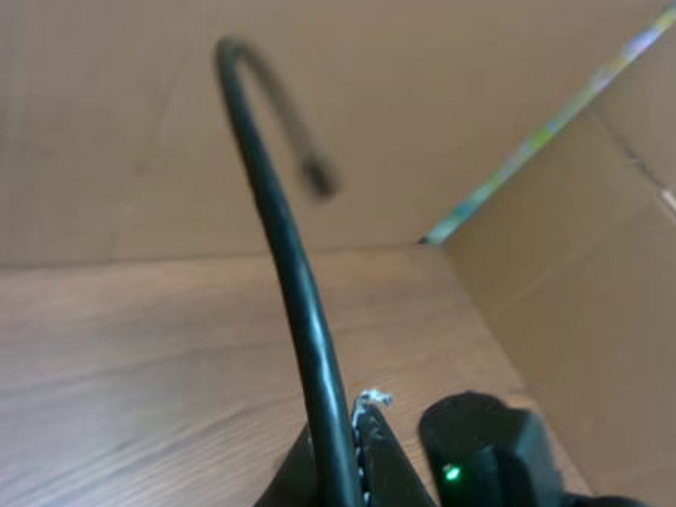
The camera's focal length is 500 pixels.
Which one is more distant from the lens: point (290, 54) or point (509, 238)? Point (509, 238)
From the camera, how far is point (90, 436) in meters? 0.569 m
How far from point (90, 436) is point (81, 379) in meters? 0.070 m
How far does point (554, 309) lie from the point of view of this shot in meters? 0.974 m
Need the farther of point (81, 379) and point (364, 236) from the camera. Point (364, 236)
